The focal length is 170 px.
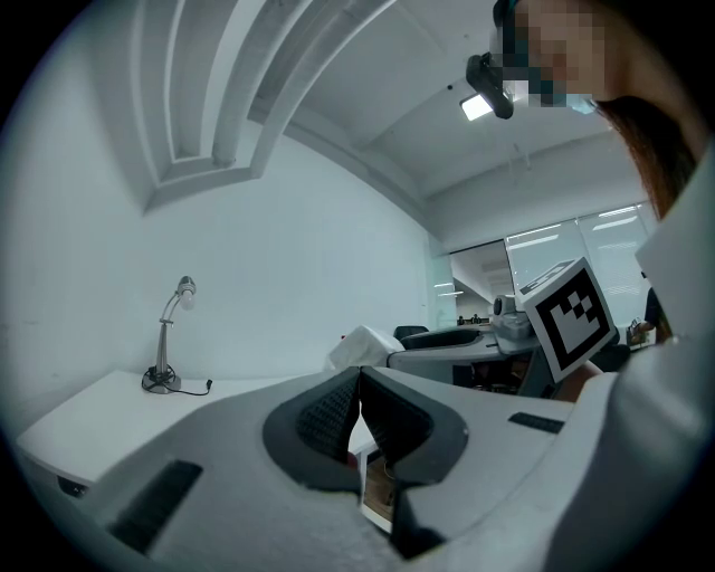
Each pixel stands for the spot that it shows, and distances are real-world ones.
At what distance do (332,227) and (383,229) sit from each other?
1.977ft

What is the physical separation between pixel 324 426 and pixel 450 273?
2.806 meters

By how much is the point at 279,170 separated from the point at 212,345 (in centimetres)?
110.4

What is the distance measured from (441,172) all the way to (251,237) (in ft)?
9.608

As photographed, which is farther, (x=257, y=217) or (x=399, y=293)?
(x=399, y=293)

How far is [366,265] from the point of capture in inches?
52.48

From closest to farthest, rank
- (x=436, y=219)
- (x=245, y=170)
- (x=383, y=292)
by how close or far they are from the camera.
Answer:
(x=245, y=170) → (x=383, y=292) → (x=436, y=219)

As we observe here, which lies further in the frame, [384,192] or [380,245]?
[384,192]

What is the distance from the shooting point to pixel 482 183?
2151 mm

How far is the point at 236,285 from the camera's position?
715mm

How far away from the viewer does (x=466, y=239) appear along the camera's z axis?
235.1 cm

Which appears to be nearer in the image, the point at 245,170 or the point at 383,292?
the point at 245,170

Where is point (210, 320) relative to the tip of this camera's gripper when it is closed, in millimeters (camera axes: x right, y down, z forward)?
(-681, 103, 504)

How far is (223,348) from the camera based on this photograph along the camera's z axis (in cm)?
63.1

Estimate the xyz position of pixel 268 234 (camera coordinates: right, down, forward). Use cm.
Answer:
(-50.2, -28.9, 85.5)

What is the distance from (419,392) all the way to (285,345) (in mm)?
910

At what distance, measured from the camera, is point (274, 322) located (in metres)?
0.813

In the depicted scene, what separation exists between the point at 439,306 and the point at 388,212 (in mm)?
1362

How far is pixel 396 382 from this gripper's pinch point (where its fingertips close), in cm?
3.2

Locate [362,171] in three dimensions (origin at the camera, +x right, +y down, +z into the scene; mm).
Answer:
(43, -1342, 1755)

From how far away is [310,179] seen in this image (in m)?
1.090

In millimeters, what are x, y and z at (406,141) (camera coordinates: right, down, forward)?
(652, -2003, 1868)

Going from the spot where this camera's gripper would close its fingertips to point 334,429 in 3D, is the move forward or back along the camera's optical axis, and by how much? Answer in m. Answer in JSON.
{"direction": "back", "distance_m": 0.039}

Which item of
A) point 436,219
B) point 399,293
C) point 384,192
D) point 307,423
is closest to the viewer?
point 307,423

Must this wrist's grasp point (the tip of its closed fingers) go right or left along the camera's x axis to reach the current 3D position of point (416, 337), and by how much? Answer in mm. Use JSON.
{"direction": "right", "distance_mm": 61}

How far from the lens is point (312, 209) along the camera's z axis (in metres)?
1.069

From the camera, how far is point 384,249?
4.989 ft
